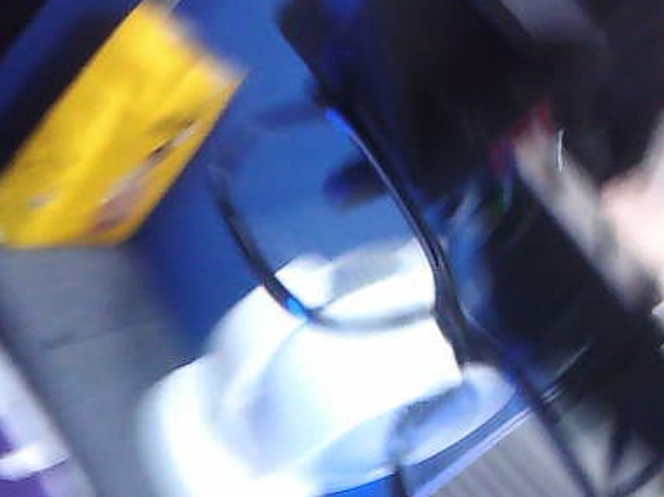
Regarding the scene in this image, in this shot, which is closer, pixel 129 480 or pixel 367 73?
pixel 367 73

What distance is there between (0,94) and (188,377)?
33.6 cm

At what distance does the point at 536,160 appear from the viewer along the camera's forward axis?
0.222 m

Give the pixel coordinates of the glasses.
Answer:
(390, 289)

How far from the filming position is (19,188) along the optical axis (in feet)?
2.497

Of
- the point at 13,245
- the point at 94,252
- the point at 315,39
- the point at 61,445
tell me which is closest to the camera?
the point at 315,39

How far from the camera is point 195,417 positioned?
2.339ft

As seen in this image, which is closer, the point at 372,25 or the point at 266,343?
the point at 372,25

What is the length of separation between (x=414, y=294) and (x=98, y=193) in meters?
0.346

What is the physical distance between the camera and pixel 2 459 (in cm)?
54.9

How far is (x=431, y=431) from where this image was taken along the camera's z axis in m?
0.699

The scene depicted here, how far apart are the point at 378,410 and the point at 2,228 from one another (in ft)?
1.374

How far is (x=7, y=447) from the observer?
556mm

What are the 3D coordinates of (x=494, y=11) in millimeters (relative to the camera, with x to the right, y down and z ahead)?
(36, -53, 185)

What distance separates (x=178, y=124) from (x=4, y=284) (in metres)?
0.238

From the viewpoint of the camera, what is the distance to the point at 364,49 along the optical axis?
0.190m

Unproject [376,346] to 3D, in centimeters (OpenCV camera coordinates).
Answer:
(3.5, 7.8, 62.8)

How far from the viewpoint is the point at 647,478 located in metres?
0.318

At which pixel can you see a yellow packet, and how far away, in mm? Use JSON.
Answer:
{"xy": [110, 132], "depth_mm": 727}
